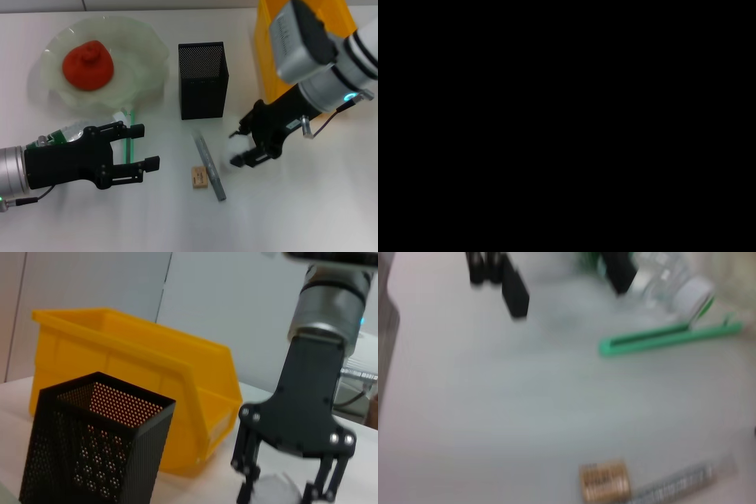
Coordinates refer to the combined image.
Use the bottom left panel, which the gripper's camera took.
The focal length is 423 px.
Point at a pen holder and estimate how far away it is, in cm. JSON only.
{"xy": [95, 444], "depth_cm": 26.9}
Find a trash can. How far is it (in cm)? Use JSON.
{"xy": [136, 360], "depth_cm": 41.7}
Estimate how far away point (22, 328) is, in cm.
55.9
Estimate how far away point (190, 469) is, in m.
0.455
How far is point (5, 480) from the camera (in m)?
0.359
